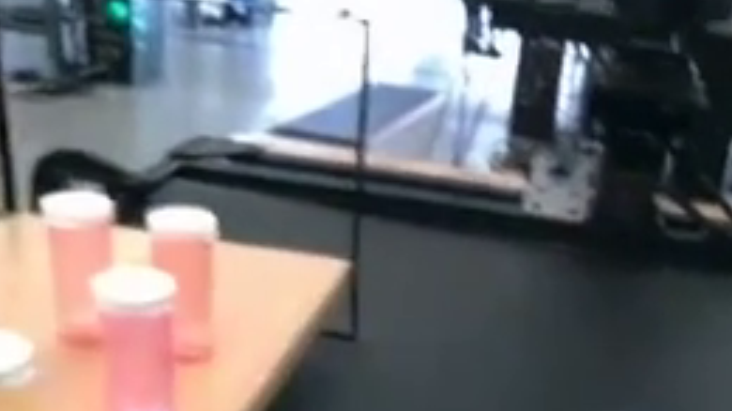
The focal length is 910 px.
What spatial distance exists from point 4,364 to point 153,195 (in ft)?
1.459

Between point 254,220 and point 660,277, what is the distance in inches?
11.76

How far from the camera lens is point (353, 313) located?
53.3 cm

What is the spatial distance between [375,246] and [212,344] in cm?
26.3

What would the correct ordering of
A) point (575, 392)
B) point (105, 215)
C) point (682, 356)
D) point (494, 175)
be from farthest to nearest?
point (494, 175)
point (682, 356)
point (575, 392)
point (105, 215)

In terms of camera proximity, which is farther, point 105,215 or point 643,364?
point 643,364

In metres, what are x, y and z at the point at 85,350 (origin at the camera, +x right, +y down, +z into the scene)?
(-0.112, 0.061, 0.397)

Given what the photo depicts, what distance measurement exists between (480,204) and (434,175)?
0.079 meters

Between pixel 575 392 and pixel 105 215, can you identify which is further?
pixel 575 392

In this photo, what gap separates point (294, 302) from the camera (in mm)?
459

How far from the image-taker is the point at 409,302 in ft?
1.884

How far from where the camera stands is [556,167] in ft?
2.542

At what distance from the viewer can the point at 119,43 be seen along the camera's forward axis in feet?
14.928

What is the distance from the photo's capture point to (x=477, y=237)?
0.702m

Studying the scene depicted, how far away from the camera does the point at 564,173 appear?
76.4cm

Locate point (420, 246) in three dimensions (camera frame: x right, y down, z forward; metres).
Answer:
(0.041, 0.030, 0.670)

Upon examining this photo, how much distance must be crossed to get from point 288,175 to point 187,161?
0.081 m

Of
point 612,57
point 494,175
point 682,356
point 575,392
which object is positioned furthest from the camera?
point 494,175

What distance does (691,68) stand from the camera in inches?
27.65

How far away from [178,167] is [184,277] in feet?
1.273

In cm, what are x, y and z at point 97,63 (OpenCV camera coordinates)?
(-118.9, -62.9, 455.4)

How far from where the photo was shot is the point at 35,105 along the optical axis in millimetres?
3959

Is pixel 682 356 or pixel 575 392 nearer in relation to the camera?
pixel 575 392
